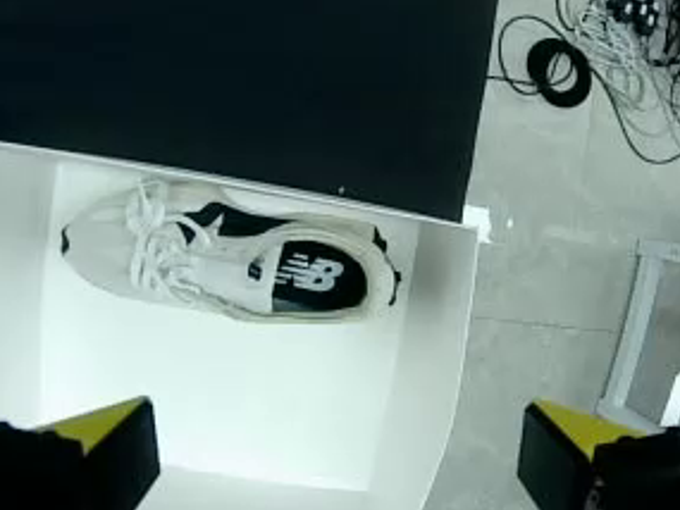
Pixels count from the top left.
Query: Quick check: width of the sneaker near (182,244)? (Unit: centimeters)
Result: about 8.6 cm
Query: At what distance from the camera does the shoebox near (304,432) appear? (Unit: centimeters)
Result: about 48.1 cm
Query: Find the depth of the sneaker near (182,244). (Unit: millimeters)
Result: about 384 mm
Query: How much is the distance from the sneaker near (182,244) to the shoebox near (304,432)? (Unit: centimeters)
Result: about 23.4 cm
